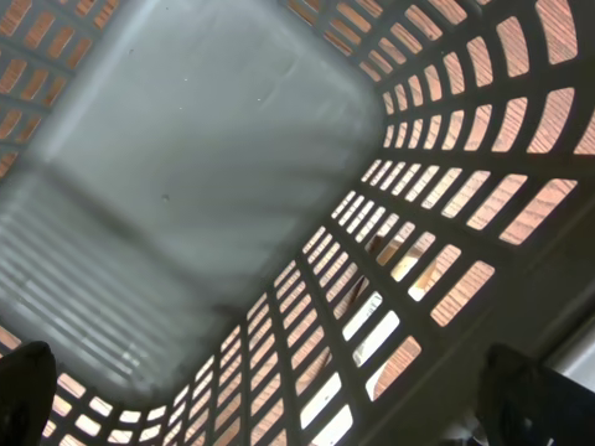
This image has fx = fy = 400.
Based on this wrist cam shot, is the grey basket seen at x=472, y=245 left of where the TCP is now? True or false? false
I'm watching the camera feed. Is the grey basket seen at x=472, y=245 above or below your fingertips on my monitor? Above.
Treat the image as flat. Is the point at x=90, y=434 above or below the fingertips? Below.
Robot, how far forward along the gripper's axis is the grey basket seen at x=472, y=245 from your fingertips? 63mm forward.
